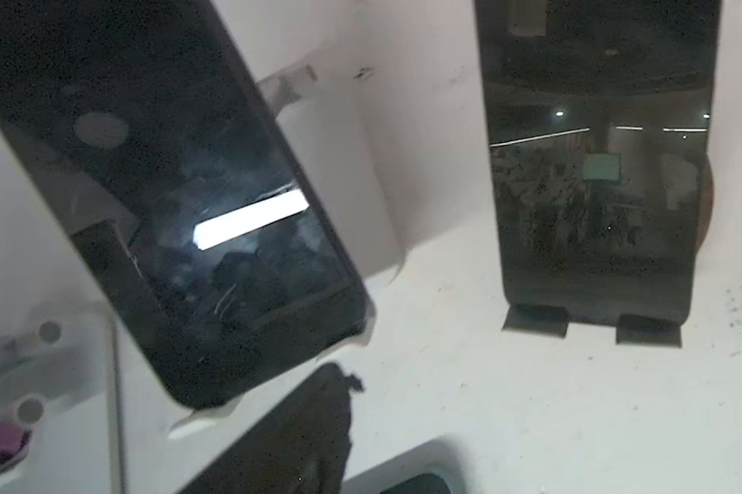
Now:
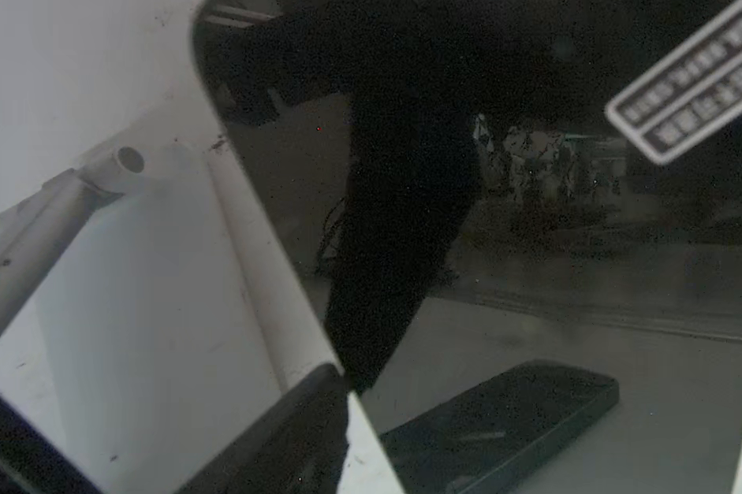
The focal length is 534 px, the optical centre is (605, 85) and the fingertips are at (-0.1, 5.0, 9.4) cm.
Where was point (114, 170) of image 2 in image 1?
[302, 76]
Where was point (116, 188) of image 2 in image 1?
[299, 91]
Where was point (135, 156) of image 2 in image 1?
[312, 72]
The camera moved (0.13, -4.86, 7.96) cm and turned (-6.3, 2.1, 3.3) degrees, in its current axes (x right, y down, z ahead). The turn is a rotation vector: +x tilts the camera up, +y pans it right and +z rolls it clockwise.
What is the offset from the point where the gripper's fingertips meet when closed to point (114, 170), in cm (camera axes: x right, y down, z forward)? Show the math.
In image 1: (302, 76)
Lens distortion: small
Corrected for the turn = (302, 76) rotated by (6.3, -2.1, -3.3) degrees = (272, 35)
Disparity in x = 272 − 114 = 158 px
Pixels from centre = 272 − 605 = -333 px
Depth = (focal length × move right − pixels from centre × move ahead) / disparity = (534 × 0.13 − (-333) × 7.96) / 158 = (69.42 − (-2650.68)) / 158 = 2720.1 / 158 = 17.2 cm
Right of the camera ≈ -15.9 cm
Down from the camera ≈ 2.6 cm
Offset = (right, down, depth) − fingertips = (-15.9, 2.6, 17.2) − (-0.1, 5.0, 9.4) = (-15.8, -2.4, 7.8) cm
Between the fingers? no
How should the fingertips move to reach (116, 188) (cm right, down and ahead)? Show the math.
In image 1: (299, 91)
Lens distortion: small
Corrected for the turn = (299, 91) rotated by (6.3, -2.1, -3.3) degrees = (271, 50)
Disparity in x = 271 − 116 = 155 px
Pixels from centre = 271 − 605 = -334 px
Depth = (focal length × move right − pixels from centre × move ahead) / disparity = (534 × 0.13 − (-334) × 7.96) / 155 = (69.42 − (-2658.64)) / 155 = 2728.06 / 155 = 17.6 cm
Right of the camera ≈ -16.2 cm
Down from the camera ≈ 3.2 cm
Offset = (right, down, depth) − fingertips = (-16.2, 3.2, 17.6) − (-0.1, 5.0, 9.4) = (-16.1, -1.8, 8.2) cm
Between the fingers? no
